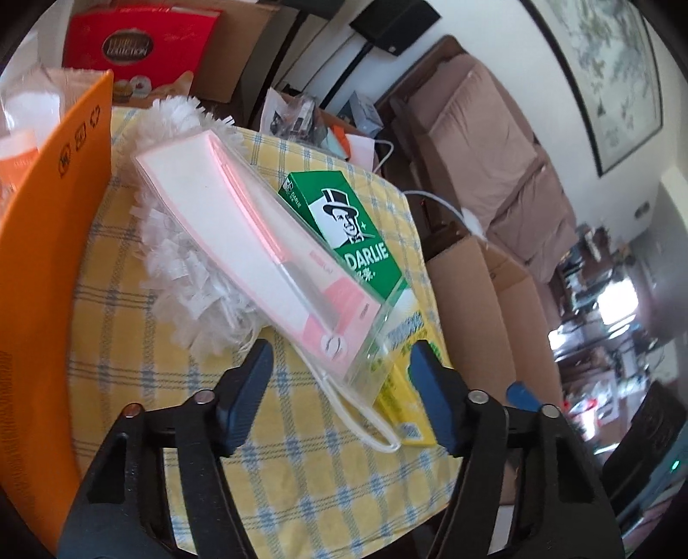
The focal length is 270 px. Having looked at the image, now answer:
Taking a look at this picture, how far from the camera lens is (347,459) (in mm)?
157

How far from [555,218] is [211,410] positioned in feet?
5.761

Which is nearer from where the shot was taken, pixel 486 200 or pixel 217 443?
pixel 217 443

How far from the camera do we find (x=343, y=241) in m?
0.186

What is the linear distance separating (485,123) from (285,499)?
1015 mm

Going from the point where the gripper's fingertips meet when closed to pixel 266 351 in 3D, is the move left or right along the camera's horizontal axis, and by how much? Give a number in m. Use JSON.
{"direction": "left", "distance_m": 0.031}

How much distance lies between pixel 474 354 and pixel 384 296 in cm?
16.3

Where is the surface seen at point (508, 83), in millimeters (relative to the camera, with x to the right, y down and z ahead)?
(719, -839, 747)

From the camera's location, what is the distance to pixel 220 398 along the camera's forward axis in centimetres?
7.2

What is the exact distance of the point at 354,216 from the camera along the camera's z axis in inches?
8.01

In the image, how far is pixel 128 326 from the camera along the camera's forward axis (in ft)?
0.388

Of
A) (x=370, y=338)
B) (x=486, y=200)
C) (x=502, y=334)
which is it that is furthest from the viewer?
(x=486, y=200)

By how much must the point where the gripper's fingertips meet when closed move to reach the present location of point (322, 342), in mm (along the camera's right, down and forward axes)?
(-10, 0, 9)

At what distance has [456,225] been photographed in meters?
0.468

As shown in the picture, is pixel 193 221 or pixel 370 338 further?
pixel 370 338

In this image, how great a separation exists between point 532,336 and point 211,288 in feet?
1.714

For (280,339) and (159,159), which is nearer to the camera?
(159,159)

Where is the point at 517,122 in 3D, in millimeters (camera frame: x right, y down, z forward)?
(712, -626, 763)

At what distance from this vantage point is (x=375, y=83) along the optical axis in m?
0.807

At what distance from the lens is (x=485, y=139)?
2.383 feet

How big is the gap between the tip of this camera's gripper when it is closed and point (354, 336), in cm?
2.4

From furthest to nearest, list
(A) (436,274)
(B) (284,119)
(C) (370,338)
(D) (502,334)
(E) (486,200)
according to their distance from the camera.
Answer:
(E) (486,200), (B) (284,119), (A) (436,274), (D) (502,334), (C) (370,338)

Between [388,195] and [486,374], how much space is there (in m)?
0.249

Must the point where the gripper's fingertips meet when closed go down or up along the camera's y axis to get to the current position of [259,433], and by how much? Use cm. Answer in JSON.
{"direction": "down", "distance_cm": 6.1}

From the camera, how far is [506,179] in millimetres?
867

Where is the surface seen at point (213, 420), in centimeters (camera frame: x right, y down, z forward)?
(-3.9, 4.4, 6.6)

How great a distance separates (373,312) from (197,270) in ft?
0.358
